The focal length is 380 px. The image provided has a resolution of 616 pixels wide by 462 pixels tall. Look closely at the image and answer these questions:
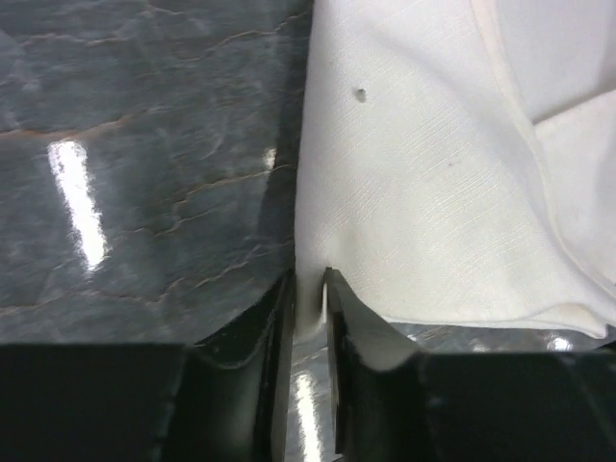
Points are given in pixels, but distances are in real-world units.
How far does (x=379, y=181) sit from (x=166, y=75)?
0.308 feet

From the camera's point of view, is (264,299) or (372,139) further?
(372,139)

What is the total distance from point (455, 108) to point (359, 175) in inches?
2.14

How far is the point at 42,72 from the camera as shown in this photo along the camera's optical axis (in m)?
0.119

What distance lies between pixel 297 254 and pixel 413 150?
0.069 m

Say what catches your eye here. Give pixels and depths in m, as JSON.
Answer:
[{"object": "napkin", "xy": [414, 173], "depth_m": 0.171}]

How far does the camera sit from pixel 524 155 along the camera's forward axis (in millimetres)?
188

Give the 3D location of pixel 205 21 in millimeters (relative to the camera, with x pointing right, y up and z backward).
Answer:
(-38, 75, -132)

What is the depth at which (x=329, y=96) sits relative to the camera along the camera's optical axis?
15.2cm

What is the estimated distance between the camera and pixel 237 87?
142 mm

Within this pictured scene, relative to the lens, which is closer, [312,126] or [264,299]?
[264,299]

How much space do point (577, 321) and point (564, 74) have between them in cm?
14.0

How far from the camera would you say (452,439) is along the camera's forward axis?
35 mm

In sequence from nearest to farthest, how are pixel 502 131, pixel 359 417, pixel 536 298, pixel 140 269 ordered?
1. pixel 359 417
2. pixel 140 269
3. pixel 502 131
4. pixel 536 298

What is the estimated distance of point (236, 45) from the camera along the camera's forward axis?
0.138 meters

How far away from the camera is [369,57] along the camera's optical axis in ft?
0.505

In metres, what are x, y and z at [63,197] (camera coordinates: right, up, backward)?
(-0.086, 0.012, -0.129)

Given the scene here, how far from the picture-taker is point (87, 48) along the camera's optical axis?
4.78 inches
